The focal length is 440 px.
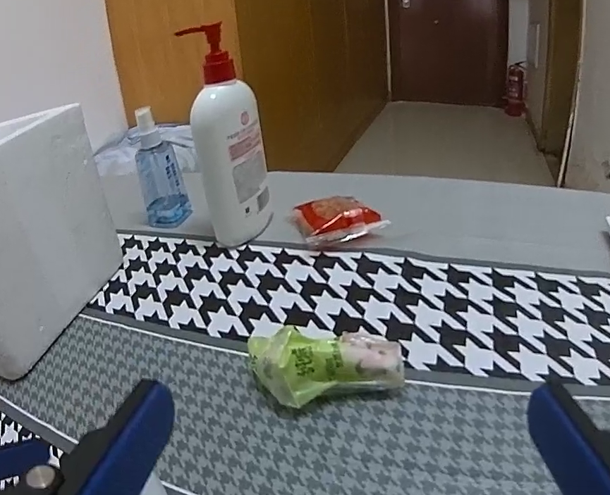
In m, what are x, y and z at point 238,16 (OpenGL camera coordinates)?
(-0.238, 0.774, -1.295)

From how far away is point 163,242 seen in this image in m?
0.426

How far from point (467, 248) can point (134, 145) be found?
147.4 centimetres

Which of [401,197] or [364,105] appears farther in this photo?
[364,105]

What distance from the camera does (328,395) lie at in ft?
0.787

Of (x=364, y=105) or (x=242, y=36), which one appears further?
(x=364, y=105)

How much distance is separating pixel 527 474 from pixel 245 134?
327 mm

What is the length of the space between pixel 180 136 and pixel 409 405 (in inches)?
56.72

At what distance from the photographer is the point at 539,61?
2.437 meters

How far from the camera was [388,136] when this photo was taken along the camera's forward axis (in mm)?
2880

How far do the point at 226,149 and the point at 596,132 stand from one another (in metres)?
1.581

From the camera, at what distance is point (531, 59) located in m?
2.765

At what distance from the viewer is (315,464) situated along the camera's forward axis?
8.03 inches

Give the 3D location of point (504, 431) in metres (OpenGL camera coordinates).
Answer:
(0.106, -0.100, -0.200)

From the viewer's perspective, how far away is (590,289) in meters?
0.281

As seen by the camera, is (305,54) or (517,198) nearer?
(517,198)

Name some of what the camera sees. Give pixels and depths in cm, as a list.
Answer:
- green bag (324, 361): 22.2 cm
- pump bottle (232, 153): 35.6 cm
- blue spray bottle (161, 182): 43.3 cm
- red packet (339, 218): 36.5 cm

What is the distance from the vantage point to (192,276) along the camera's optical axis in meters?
0.366
